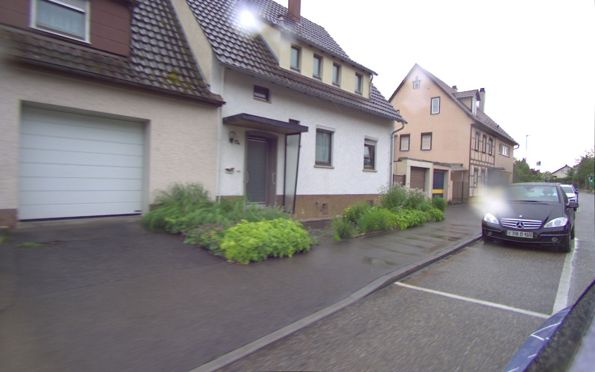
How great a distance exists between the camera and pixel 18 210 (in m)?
5.90

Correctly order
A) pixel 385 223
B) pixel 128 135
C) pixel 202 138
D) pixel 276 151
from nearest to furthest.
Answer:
pixel 128 135 < pixel 202 138 < pixel 385 223 < pixel 276 151

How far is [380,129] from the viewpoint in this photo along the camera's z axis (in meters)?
13.6

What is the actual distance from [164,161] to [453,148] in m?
22.4

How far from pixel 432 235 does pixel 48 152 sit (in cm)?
907

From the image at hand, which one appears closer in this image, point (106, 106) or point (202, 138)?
point (106, 106)

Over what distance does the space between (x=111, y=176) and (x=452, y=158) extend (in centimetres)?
2338

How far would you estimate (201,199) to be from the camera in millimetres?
7483

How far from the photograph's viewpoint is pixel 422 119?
26310 millimetres

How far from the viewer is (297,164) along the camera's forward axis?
10229 mm

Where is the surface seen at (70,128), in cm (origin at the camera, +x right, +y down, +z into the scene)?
(-464, -109, 640)

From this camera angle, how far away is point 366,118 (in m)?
12.8

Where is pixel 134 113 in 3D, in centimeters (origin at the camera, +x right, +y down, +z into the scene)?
(-351, -146, 681)

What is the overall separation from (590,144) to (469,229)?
3624 inches

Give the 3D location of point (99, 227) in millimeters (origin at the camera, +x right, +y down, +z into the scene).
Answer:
(-3769, 843, 5971)

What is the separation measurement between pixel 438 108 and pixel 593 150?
76.4 m

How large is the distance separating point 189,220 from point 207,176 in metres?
2.07

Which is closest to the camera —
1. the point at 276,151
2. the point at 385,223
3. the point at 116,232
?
the point at 116,232

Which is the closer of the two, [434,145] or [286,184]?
[286,184]

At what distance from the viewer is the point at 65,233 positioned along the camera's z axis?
18.0ft

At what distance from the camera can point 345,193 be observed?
39.4ft

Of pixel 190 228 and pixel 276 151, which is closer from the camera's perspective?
pixel 190 228

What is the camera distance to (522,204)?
291 inches
